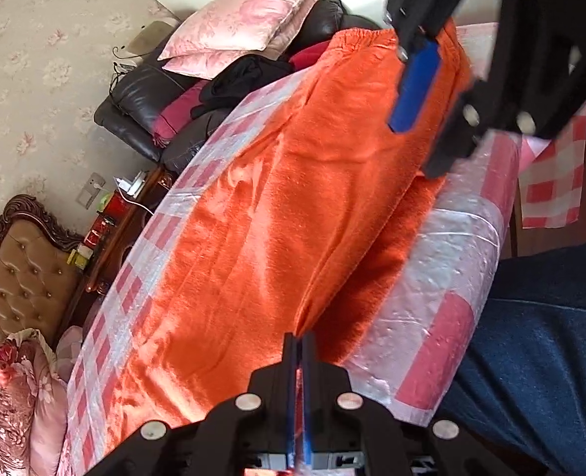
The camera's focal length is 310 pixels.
(1) What's the camera depth reading for the spot at (259, 319)?
Solution: Approx. 18.0 centimeters.
(2) Compared to the spot at (362, 57), how much farther from the lens is the spot at (102, 288)?
Solution: Approx. 69.6 centimeters.
(3) Is the spot at (312, 448) nearer the camera than the spot at (232, 31), or is it the reverse?
Solution: The spot at (312, 448).
